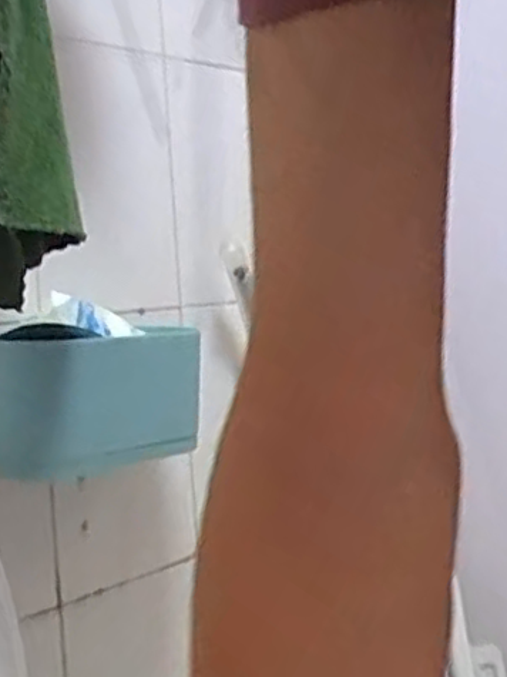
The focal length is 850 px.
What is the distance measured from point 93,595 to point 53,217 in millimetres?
474

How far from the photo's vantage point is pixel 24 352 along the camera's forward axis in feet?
2.477

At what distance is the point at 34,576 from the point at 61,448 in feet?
0.645

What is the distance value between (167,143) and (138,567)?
510 millimetres

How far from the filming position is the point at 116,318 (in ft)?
3.192

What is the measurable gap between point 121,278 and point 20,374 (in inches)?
9.81

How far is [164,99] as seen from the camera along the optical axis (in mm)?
1046

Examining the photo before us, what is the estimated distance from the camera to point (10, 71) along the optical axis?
24.37 inches

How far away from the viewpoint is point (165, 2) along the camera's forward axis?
3.461 feet

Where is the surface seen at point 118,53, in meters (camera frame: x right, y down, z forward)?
(-0.158, -0.335, 0.984)

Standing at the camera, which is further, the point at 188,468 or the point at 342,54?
the point at 188,468

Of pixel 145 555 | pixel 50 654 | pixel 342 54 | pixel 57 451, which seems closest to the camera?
pixel 342 54

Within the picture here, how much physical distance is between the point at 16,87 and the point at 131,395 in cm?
32.0

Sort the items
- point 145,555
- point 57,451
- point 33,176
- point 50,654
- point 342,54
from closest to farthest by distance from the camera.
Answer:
point 342,54 < point 33,176 < point 57,451 < point 50,654 < point 145,555

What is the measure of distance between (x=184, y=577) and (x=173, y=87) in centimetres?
59.7

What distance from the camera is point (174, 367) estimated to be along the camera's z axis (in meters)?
0.859

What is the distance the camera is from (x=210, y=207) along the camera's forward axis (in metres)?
1.107

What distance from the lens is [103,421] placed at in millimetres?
802

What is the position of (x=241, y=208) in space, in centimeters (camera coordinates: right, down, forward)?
(-1.7, -17.4, 114.2)

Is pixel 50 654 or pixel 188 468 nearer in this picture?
pixel 50 654

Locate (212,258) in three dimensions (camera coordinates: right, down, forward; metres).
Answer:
(-0.054, -0.104, 1.113)

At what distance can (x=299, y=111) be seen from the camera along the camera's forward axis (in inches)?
9.28

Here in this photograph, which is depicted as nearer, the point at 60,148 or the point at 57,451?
the point at 60,148
